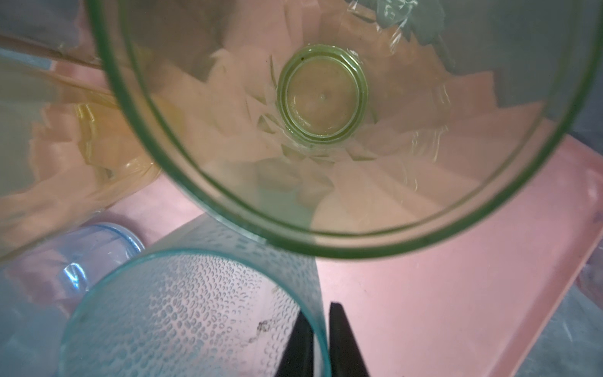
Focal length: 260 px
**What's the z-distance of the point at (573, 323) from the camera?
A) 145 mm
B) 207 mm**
B) 207 mm

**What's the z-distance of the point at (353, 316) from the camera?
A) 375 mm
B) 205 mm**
B) 205 mm

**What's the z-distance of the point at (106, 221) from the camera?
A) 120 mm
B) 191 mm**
B) 191 mm

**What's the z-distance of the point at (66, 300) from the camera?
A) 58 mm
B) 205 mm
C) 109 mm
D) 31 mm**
B) 205 mm

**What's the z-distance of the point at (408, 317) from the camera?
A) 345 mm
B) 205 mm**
B) 205 mm

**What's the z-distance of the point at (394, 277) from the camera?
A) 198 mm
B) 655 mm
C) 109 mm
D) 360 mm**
A) 198 mm

